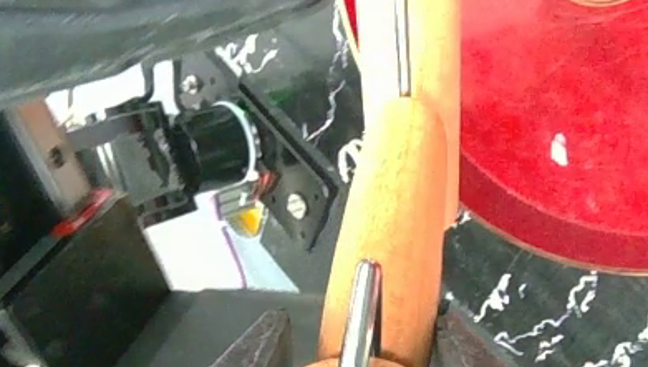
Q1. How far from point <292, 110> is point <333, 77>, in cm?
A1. about 5.7 cm

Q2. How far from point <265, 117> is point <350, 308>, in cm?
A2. about 43.4 cm

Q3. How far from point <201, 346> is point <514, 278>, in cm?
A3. about 24.5 cm

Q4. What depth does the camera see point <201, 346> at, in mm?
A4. about 199 mm

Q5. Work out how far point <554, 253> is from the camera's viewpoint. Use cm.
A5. about 34.3 cm

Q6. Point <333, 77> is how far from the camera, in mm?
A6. about 476 mm

